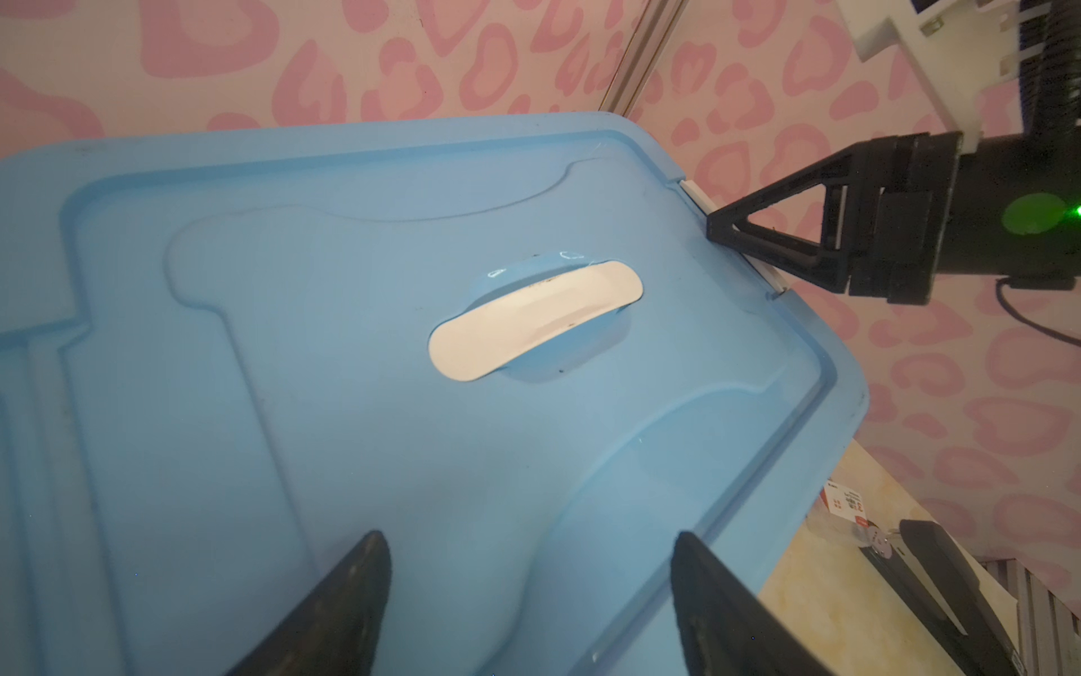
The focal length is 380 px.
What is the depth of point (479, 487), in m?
0.116
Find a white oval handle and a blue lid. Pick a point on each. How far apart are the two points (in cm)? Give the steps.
White oval handle: at (501, 329), depth ≈ 14.7 cm
Blue lid: at (234, 418), depth ≈ 10.4 cm
Gap in the image plane ≈ 7.4 cm
Depth gap = 14.7 - 10.4 = 4.3 cm
Total distance = √(gap in the image plane² + depth gap²) = √(7.4² + 4.3²) = 8.6 cm
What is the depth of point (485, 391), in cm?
13.2
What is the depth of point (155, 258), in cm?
11.9
